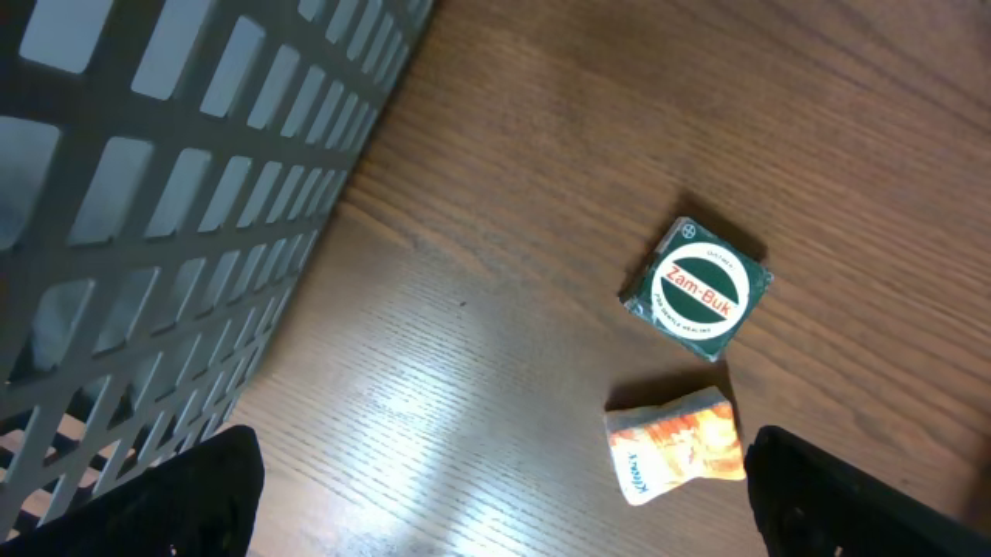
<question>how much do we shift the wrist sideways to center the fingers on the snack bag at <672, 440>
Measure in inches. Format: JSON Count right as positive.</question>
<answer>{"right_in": 4.0}</answer>
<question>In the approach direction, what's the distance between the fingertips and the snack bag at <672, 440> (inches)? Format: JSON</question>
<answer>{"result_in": 5.8}</answer>
